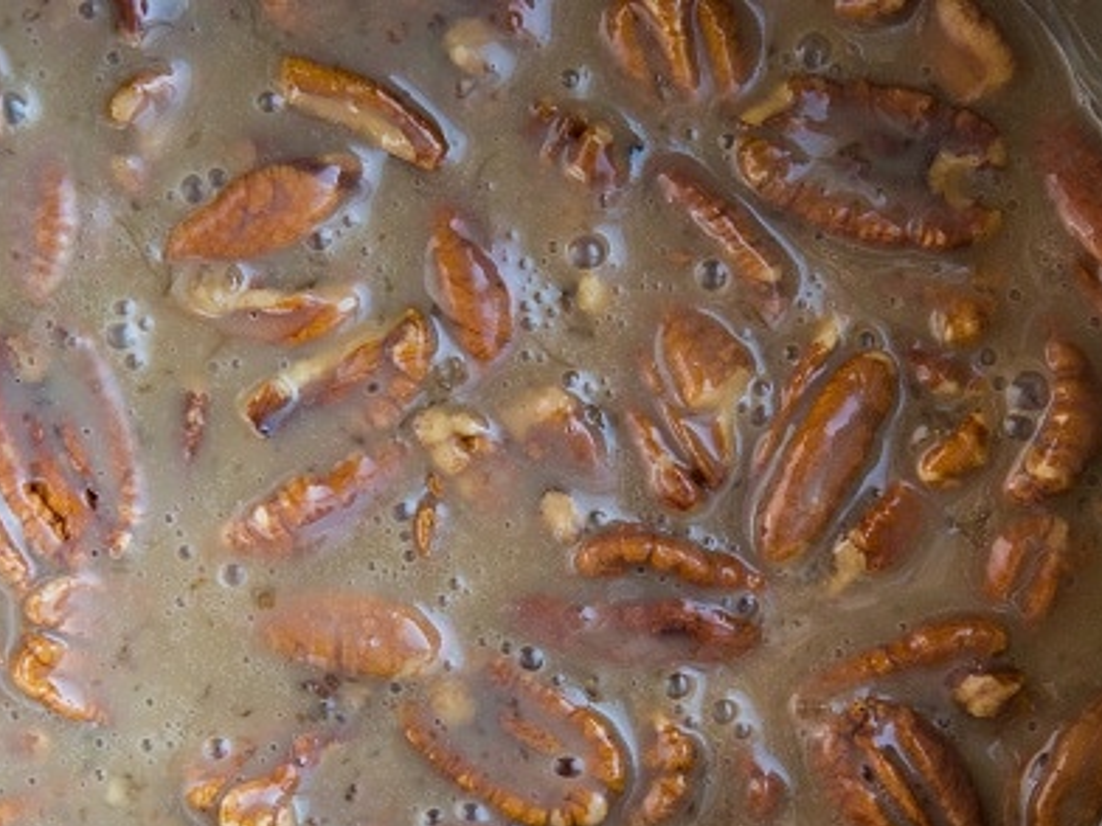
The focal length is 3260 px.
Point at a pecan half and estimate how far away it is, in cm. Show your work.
Pixel: (872, 164)
Opposite edges: (743, 136), (999, 214)
Size in pixels = √((999 − 743)² + (214 − 136)²) = 268 px
Actual size ≈ 3.2 cm
Depth = focal length × actual size ÷ size in pixels = 3260 × 3.2 ÷ 268 = 38.9 cm
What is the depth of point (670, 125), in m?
0.392
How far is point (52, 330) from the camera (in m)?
0.393
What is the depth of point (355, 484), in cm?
39.2
